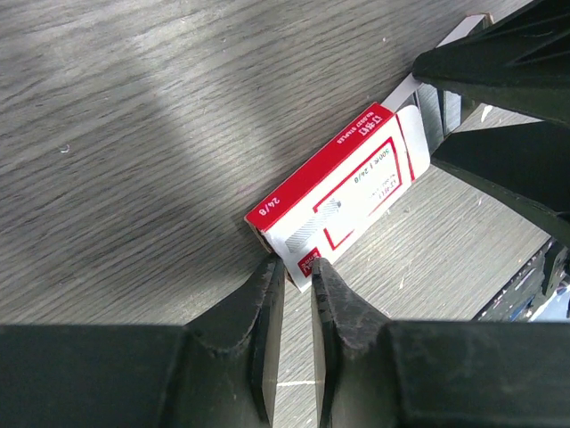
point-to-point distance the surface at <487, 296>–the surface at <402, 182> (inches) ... 8.7
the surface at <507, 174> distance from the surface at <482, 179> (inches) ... 0.4
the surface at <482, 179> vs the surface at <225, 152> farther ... surface at <482, 179>
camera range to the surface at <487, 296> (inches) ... 12.7
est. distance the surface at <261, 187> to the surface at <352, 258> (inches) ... 2.7
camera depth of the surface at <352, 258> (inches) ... 7.1
